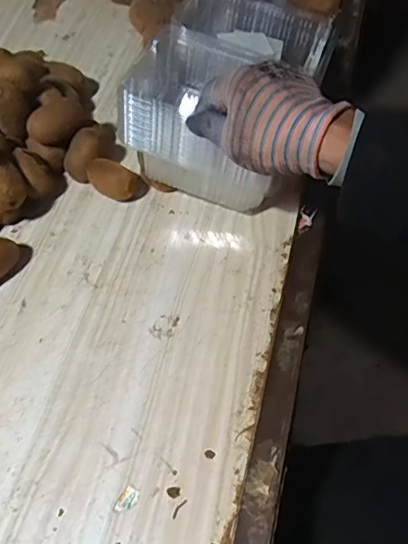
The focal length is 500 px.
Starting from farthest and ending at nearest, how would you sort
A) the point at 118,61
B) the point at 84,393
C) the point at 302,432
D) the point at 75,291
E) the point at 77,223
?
the point at 302,432 > the point at 118,61 > the point at 77,223 > the point at 75,291 > the point at 84,393

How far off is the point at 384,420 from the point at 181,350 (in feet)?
2.80

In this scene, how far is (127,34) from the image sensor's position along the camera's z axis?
0.76 meters

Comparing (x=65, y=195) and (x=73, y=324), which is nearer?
(x=73, y=324)

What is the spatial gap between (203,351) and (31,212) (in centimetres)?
27.2

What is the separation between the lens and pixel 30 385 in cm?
48.0

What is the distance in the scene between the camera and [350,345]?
124.7 cm

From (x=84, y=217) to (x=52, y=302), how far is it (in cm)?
11.3

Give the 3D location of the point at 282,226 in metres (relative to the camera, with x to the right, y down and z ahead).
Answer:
(0.087, -0.049, 0.552)

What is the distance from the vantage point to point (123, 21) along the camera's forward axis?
0.79 m

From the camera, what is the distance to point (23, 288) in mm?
546

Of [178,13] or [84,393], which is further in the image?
[178,13]

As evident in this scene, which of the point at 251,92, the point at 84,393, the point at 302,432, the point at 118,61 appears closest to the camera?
the point at 251,92

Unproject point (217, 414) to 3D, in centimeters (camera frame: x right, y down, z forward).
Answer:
(1.3, 13.1, 44.5)

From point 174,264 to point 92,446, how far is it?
0.668ft

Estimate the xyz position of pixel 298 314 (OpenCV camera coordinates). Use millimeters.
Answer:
(88, 40, 456)

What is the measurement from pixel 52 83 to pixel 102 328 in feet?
1.08

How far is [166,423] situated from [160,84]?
1.183 feet

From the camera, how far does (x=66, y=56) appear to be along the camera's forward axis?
761mm

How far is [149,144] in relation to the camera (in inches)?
19.81

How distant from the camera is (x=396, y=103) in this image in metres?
1.74

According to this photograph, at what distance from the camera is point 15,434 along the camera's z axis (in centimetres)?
45.5

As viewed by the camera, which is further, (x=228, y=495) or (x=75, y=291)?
(x=75, y=291)
